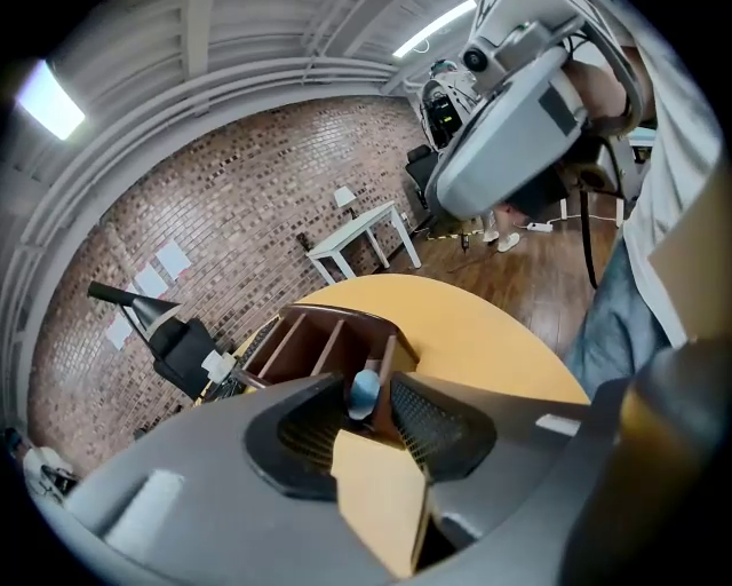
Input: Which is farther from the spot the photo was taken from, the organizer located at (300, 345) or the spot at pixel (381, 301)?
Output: spot at pixel (381, 301)
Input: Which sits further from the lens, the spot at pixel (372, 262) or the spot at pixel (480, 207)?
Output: spot at pixel (372, 262)
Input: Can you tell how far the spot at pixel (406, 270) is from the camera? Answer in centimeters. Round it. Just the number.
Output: 196
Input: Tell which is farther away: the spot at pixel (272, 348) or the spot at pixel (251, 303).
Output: spot at pixel (251, 303)
